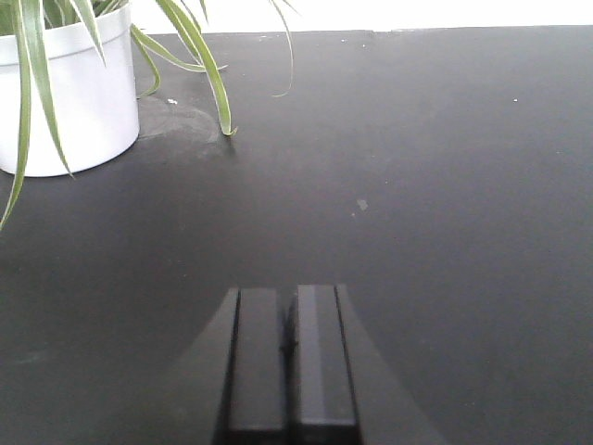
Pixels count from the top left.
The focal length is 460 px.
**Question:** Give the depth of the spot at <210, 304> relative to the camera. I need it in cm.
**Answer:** Depth: 29.4 cm.

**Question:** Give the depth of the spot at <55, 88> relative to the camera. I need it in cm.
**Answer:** Depth: 36.7 cm.

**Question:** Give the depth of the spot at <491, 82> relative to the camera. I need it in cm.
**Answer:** Depth: 55.3 cm.

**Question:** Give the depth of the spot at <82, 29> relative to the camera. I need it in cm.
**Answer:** Depth: 35.1 cm.

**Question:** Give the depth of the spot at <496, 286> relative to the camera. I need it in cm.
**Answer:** Depth: 29.6 cm.

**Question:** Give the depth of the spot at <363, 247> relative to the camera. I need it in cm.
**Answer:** Depth: 33.2 cm.

